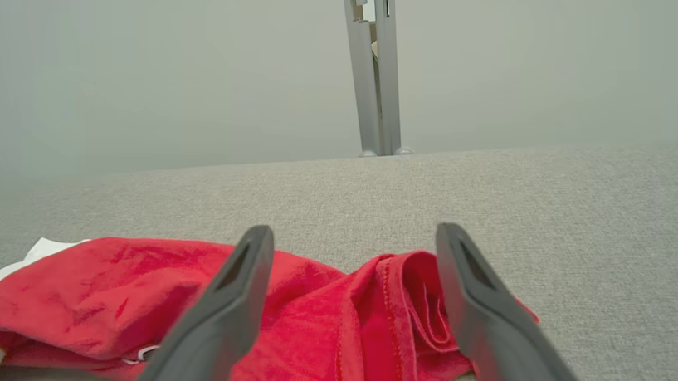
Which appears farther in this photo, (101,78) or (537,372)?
(101,78)

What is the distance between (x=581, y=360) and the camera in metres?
0.210

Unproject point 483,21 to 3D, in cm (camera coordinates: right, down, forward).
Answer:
(22.4, -26.2, 63.7)

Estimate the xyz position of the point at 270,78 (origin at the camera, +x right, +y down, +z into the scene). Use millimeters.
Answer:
(-121, -197, 729)

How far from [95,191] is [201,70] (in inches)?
13.45

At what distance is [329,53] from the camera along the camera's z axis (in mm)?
694

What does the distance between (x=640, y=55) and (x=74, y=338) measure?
2.569 feet

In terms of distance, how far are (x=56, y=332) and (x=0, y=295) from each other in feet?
0.140

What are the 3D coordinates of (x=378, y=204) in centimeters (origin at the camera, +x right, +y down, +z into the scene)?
(3.6, 1.3, 36.1)

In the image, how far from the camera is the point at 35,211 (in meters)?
0.448

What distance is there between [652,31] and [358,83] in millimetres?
451

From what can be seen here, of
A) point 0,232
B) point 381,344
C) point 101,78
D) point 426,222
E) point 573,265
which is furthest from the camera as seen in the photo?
point 101,78

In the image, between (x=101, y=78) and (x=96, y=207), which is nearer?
(x=96, y=207)

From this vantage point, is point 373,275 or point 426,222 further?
point 426,222

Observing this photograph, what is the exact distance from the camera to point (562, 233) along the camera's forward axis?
299 mm

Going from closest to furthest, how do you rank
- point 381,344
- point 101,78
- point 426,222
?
point 381,344 → point 426,222 → point 101,78

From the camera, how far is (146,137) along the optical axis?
820mm

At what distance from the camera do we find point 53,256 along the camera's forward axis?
24.0 centimetres

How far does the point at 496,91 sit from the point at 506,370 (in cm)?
69.0

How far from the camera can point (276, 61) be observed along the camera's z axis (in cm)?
71.2

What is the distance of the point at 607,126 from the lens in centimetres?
68.4

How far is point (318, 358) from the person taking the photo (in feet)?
0.667

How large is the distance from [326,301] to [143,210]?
266 millimetres
